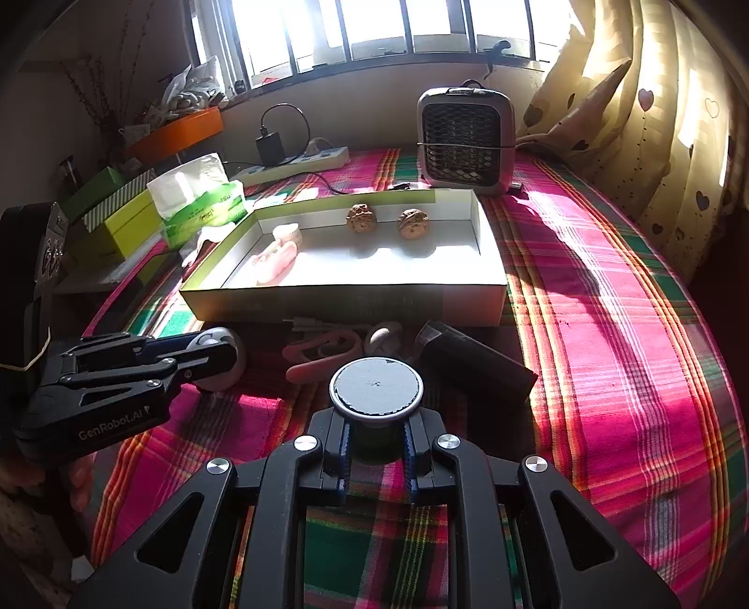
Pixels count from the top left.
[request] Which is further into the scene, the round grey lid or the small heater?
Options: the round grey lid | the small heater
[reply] the small heater
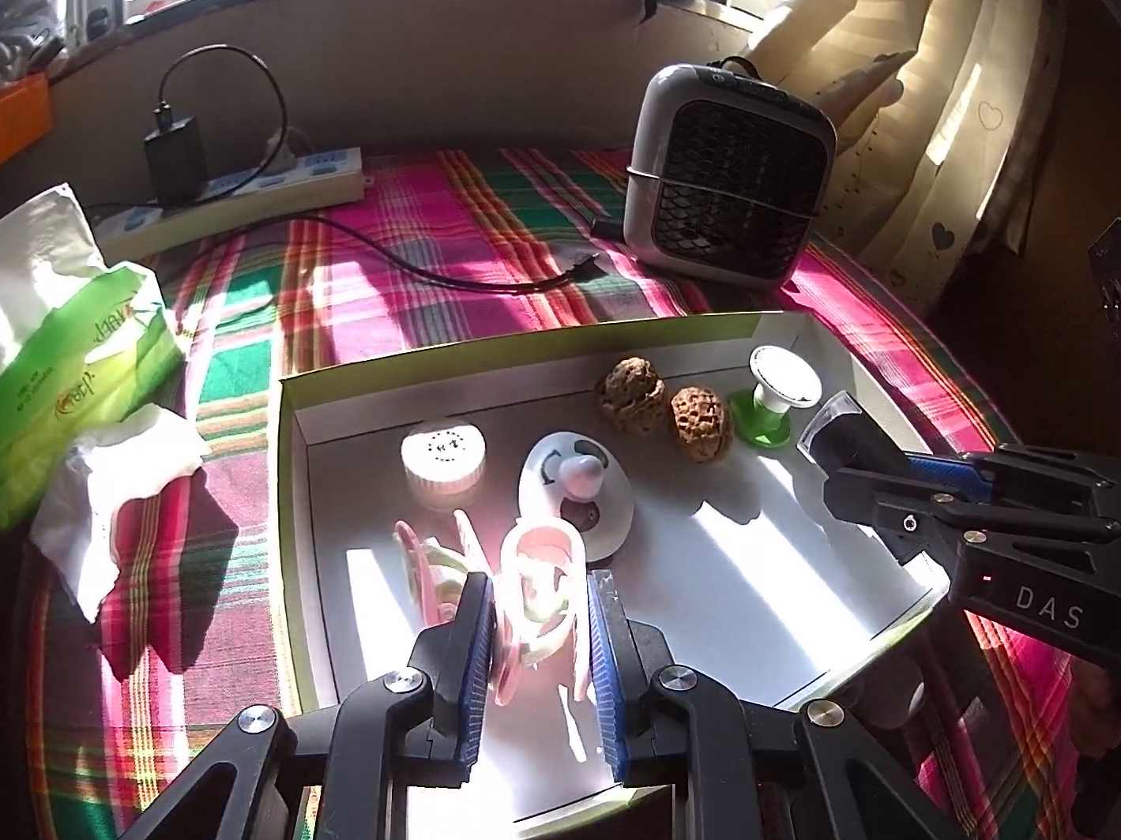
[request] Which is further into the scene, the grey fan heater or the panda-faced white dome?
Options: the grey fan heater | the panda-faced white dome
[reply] the grey fan heater
